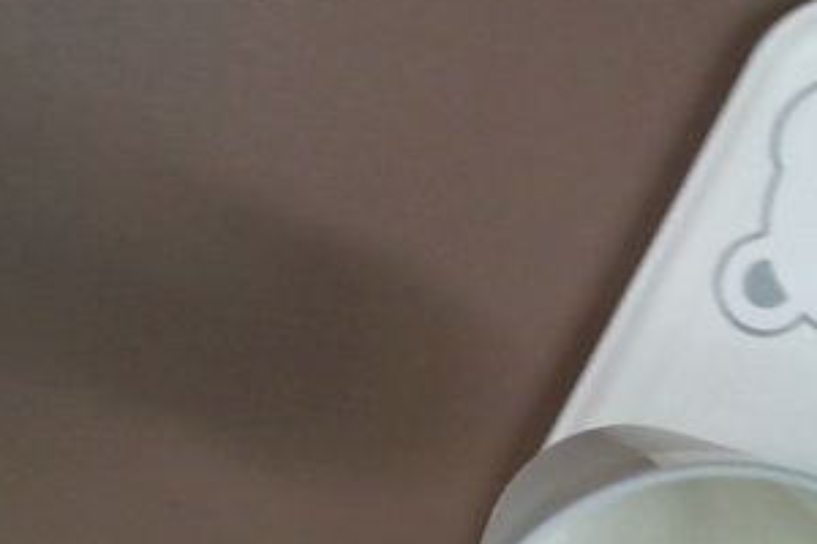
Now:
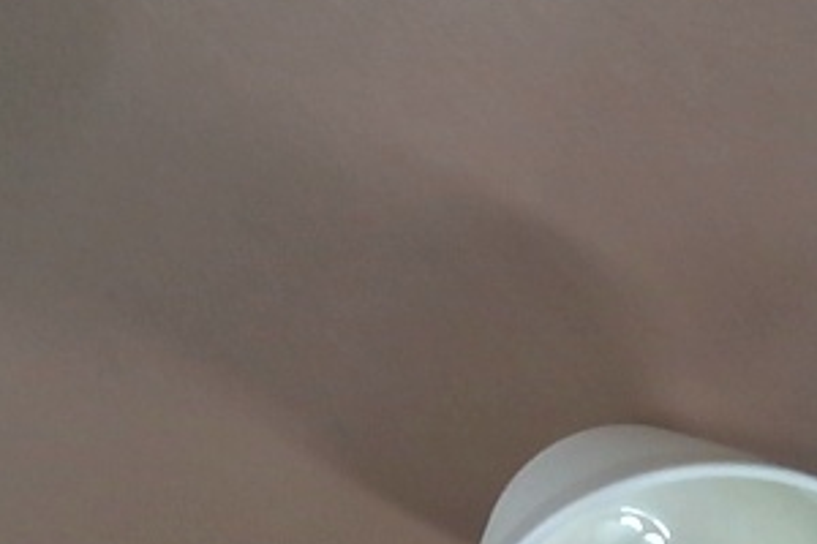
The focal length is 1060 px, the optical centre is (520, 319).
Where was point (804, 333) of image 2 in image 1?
out of view
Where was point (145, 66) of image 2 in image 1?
out of view
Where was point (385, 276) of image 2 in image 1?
out of view
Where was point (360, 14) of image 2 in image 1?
out of view
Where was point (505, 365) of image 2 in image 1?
out of view
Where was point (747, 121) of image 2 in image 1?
out of view
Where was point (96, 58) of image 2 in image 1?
out of view
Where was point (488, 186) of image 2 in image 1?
out of view
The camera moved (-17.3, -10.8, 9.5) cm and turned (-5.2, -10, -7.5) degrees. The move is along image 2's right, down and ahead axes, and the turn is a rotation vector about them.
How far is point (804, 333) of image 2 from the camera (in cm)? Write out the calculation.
Match in image 1: out of view, so can't triangulate
Depth ≈ 23.3 cm
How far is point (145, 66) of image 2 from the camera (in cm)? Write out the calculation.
Match in image 1: out of view, so can't triangulate
Depth ≈ 24.5 cm
